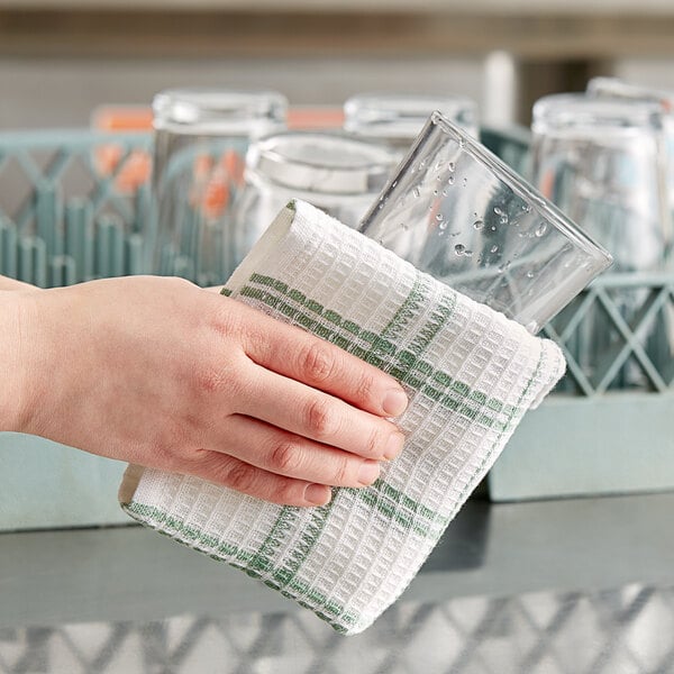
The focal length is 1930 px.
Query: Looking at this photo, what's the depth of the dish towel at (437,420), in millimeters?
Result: 809 millimeters
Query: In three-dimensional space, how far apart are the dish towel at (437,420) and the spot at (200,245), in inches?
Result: 14.9 inches
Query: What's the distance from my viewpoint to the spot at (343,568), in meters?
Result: 0.821 meters
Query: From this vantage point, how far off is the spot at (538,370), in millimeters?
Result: 805 millimeters
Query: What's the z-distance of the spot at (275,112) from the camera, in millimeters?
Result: 1185 millimeters
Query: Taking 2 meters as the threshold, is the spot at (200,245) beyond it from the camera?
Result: no
